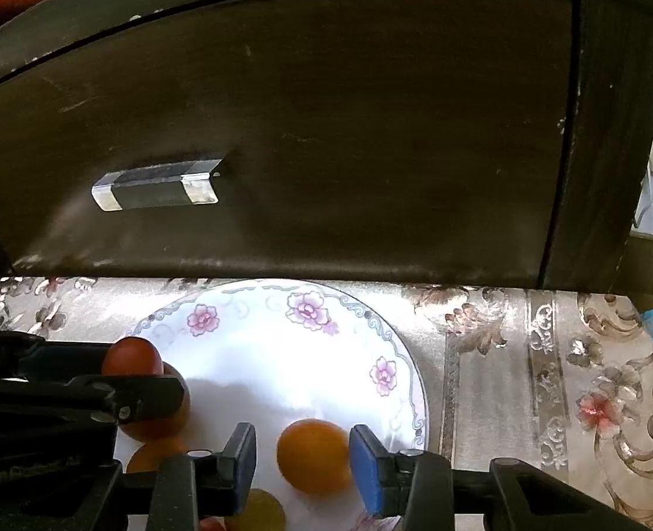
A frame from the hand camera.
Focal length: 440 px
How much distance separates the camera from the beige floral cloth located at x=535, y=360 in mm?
206
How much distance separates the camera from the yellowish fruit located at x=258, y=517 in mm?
142
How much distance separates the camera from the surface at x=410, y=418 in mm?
163
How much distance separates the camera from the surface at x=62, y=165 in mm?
258
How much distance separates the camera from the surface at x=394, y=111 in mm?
197
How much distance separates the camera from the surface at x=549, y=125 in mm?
179
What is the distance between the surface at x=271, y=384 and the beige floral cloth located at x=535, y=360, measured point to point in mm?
139
